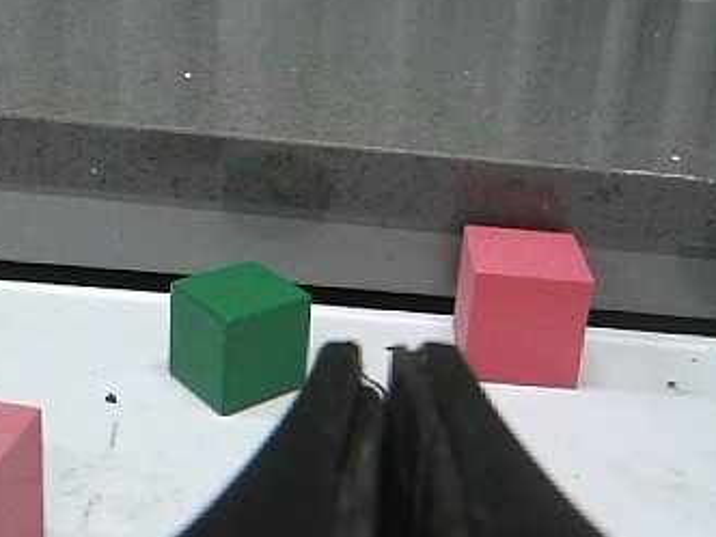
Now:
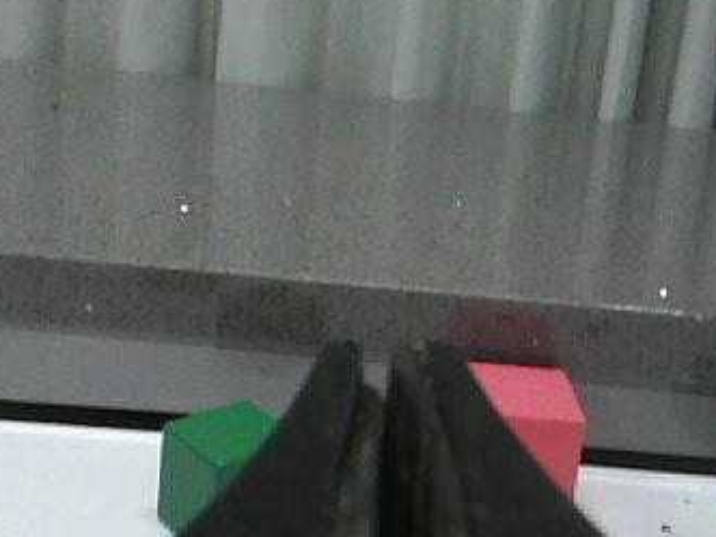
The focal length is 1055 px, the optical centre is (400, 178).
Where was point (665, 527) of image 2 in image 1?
[671, 383]
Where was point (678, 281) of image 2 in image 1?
[690, 148]
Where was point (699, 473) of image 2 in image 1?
[707, 334]
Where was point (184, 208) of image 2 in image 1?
[188, 74]
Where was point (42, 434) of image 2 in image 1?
[50, 294]
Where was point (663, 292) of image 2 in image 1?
[675, 158]
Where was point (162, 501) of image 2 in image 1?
[173, 358]
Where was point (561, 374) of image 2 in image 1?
[571, 238]
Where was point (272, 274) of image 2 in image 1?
[279, 137]
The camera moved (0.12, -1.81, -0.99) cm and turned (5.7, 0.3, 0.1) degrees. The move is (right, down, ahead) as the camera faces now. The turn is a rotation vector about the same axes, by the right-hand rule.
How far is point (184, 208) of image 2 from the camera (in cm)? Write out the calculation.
Match in image 1: (188, 74)
Lens distortion: small
Without the rotation = (188, 74) rotated by (-5.7, -0.3, -0.1) degrees = (183, 180)
Shift in y = 180 - 208 = -28 px
Pixels from centre = 180 - 178 = 2 px
Depth = (focal length · move down - pixels from centre · move ahead) / shift = (1055 · (-1.81) - 2 · (-0.99)) / (-28) = (-1909.55 - (-1.98)) / (-28) = -1907.57 / (-28) = 68.1 cm
